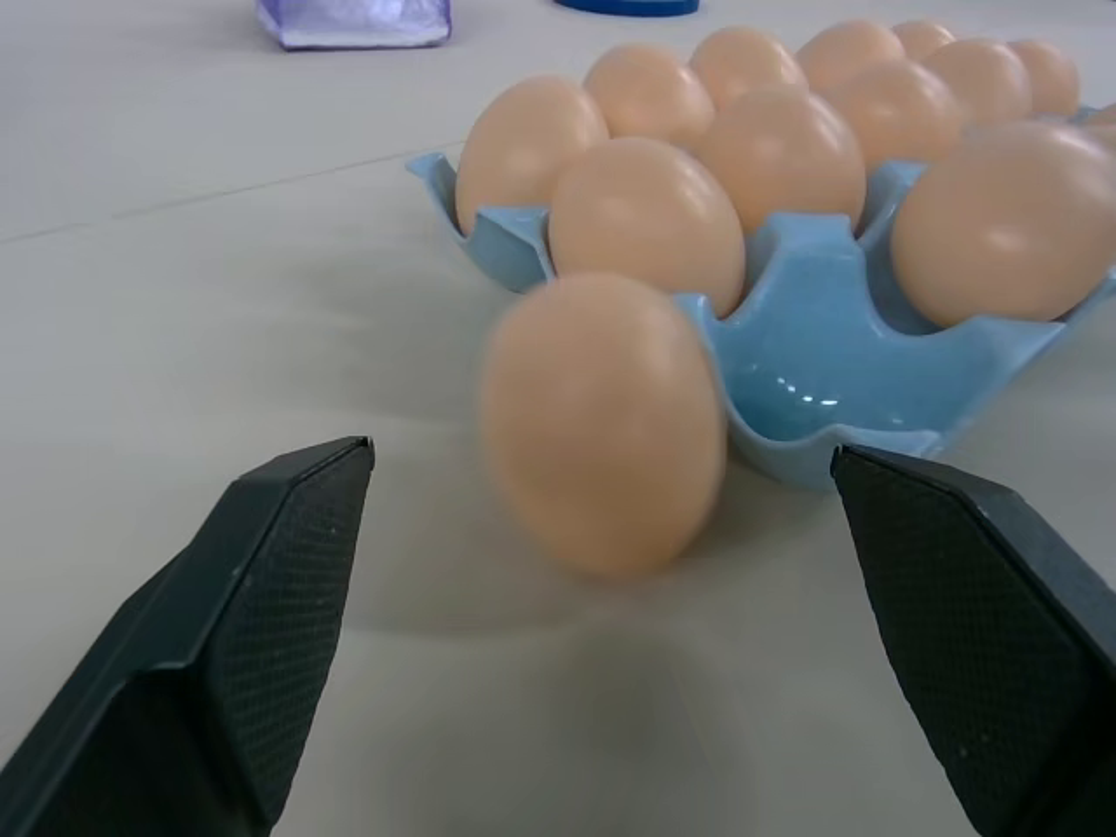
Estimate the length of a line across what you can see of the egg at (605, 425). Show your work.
True span ≈ 4.0 cm
Endpoints: (480, 425), (724, 425)
Span in pixels = 724 - 480 = 244 px
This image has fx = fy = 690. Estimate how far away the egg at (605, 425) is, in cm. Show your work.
Depth = focal length * true span / span in pixels = 690 * 4.0 / 244 = 11.3 cm
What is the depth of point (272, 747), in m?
0.07
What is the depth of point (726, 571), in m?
0.12
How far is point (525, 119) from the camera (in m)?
0.17
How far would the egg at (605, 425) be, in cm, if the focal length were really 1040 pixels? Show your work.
Depth = focal length * true span / span in pixels = 1040 * 4.0 / 244 = 17.0 cm
